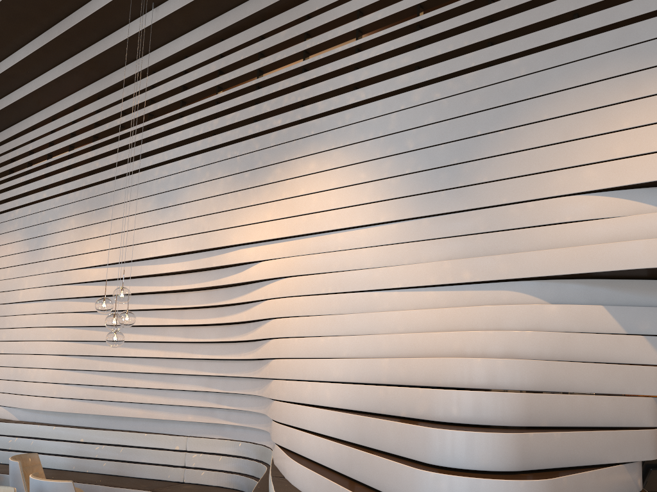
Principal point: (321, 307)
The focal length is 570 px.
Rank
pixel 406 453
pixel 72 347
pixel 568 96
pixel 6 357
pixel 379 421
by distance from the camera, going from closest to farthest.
pixel 406 453 → pixel 379 421 → pixel 568 96 → pixel 72 347 → pixel 6 357

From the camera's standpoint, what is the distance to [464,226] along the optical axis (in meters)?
4.04

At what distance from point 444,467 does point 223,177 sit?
3.92 meters

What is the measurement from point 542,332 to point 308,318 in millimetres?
1983

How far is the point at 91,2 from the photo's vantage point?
635 cm

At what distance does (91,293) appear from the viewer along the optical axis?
692cm

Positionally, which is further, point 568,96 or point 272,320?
point 272,320

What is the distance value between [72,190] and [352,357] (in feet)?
16.9

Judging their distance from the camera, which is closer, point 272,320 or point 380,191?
point 380,191

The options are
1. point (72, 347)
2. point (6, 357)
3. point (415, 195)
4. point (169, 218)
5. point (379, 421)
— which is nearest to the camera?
point (379, 421)

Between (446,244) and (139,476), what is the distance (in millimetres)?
4696

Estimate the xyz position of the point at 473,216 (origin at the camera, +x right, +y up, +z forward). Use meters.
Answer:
(1.08, 0.65, 4.01)

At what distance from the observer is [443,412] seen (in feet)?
9.79

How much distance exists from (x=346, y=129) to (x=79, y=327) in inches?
178

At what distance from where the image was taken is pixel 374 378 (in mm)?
3807

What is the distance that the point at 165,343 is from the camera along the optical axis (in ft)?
21.3

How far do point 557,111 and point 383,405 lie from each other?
7.38ft

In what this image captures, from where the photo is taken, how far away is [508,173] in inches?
153

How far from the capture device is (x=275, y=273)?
5087mm

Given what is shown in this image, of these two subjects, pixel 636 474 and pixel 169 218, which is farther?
pixel 169 218

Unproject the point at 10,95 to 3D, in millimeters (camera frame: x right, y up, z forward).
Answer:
(-4525, 3076, 8221)

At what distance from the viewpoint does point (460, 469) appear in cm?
264

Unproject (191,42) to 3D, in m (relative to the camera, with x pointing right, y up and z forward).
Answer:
(-1.43, 2.91, 6.22)
